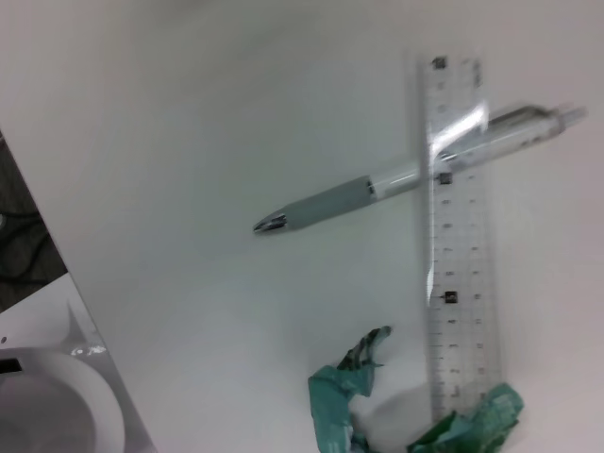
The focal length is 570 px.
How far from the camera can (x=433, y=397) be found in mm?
236

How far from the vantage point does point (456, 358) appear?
0.779 feet

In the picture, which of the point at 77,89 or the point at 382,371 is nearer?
the point at 382,371

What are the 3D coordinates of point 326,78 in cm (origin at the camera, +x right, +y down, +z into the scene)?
(0.8, -7.0, 26.7)

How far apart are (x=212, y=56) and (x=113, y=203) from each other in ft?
0.28

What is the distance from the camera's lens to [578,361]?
0.23 m

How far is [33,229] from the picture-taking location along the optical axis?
3.571ft

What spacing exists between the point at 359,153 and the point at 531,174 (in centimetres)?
7.4

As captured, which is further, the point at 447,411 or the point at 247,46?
the point at 247,46

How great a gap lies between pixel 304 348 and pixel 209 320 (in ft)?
0.15

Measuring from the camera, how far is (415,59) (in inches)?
10.35

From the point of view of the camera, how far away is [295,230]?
0.26 meters

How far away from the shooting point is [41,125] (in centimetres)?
28.3

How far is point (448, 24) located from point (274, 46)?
8.1cm

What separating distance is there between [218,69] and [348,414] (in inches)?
6.66

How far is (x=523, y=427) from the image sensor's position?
0.754 ft

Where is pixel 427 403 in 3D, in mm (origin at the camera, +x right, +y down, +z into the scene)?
(49, 72, 236)

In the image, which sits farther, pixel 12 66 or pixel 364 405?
pixel 12 66

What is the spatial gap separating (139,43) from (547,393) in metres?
0.24

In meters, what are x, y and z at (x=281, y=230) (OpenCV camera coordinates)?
(-0.012, 0.001, 0.257)

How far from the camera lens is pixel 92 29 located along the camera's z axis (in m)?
0.29
